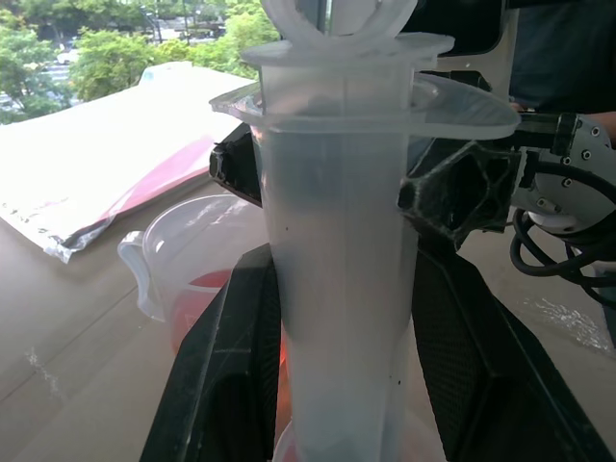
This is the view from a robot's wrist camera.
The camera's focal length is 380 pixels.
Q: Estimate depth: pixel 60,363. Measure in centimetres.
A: ~26.9cm.
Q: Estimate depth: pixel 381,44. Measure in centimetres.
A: ~6.7cm.
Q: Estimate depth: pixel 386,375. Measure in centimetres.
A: ~9.5cm.
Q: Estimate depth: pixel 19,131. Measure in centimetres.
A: ~51.0cm.
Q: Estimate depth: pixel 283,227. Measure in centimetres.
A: ~8.2cm.
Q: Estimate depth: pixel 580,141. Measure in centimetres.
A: ~19.0cm.
